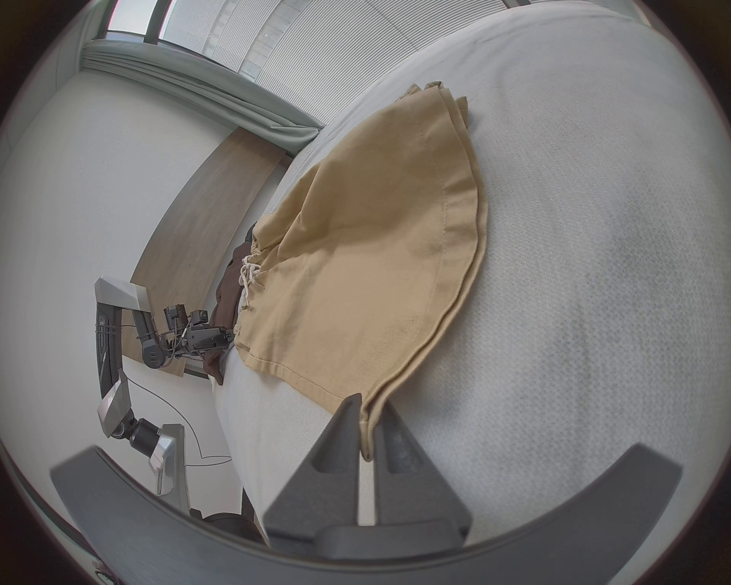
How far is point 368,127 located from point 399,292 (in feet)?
0.347

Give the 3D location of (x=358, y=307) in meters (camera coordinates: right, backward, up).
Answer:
(-0.003, -0.131, -0.009)

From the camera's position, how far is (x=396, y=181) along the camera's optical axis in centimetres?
11.4

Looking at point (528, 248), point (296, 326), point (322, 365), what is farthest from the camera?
point (296, 326)

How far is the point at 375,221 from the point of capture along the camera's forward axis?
0.464 feet

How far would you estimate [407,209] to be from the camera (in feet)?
0.391

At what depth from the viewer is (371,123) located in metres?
0.099

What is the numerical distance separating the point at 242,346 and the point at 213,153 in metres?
1.272

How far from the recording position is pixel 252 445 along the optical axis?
189mm

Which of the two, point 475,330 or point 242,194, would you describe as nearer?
point 475,330

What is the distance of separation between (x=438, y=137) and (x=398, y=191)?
41mm

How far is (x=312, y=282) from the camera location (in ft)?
0.611

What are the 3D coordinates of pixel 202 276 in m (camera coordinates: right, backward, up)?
(-0.779, -0.784, 0.084)

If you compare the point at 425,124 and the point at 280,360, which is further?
the point at 280,360

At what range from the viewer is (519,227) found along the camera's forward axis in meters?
0.074

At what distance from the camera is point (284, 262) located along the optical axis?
26.9 cm

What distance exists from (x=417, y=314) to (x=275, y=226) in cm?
26.0

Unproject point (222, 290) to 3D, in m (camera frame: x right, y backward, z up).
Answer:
(-0.419, -0.506, 0.009)

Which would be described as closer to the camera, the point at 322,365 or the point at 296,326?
the point at 322,365

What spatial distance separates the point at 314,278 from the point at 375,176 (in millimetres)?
108

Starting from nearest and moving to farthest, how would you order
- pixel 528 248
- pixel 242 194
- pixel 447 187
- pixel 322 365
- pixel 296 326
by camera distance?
pixel 528 248 < pixel 447 187 < pixel 322 365 < pixel 296 326 < pixel 242 194

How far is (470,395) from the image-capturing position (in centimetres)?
6.9

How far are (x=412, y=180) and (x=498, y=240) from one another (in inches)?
2.43
